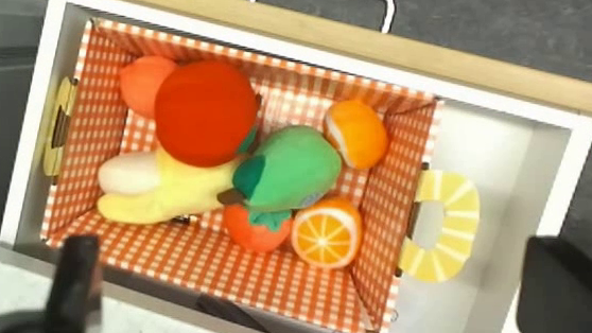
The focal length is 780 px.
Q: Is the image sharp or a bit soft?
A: A bit soft
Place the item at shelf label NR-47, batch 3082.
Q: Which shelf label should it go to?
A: NR-47
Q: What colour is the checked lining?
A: The checked lining is orange and white.
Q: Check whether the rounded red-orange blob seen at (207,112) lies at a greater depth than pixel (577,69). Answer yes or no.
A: no
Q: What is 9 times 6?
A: 54
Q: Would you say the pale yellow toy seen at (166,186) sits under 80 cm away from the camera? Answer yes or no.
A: yes
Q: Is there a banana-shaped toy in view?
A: Yes, there is
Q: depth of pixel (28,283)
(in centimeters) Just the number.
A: 52.9
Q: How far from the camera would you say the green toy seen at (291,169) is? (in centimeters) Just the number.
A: 59.7
